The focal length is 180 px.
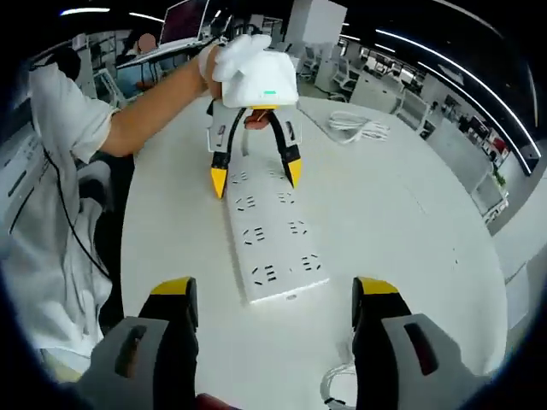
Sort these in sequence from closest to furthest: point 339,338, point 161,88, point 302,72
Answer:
point 339,338, point 161,88, point 302,72

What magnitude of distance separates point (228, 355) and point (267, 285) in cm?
9.0

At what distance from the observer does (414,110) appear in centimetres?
139.8

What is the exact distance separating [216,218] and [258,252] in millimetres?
79

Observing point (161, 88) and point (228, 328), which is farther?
point (161, 88)

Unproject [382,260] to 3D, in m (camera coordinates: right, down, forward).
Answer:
(0.160, 0.079, 0.226)

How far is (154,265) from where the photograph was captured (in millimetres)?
176

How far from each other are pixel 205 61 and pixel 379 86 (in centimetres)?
255.4

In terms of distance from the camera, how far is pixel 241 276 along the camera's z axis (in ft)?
0.62

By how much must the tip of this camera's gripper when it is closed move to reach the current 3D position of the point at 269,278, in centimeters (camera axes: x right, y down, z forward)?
(-1.6, 1.6, 4.4)

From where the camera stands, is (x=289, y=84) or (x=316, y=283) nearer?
(x=289, y=84)

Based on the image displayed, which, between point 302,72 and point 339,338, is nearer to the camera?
point 339,338

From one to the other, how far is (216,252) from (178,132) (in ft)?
0.96

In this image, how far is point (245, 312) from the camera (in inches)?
6.60

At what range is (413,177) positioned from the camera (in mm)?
387

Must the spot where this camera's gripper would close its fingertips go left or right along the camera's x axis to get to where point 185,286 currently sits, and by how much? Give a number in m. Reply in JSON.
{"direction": "left", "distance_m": 0.062}

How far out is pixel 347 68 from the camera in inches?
81.24

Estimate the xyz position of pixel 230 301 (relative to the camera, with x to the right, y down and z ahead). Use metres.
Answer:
(-0.047, 0.101, 0.172)

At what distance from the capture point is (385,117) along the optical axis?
26.26 inches

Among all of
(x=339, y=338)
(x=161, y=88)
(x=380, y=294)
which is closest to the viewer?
(x=380, y=294)

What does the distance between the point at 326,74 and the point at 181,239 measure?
3.44m

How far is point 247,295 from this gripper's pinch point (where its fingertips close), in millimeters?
69

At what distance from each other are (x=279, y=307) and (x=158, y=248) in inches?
6.34

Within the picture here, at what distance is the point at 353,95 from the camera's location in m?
2.15

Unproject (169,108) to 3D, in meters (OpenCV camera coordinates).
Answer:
(-0.173, -0.164, 0.231)

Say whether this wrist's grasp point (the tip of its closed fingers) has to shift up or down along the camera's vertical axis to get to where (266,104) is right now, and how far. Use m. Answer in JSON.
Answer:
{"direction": "up", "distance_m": 0.147}

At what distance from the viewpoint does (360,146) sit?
41.0cm
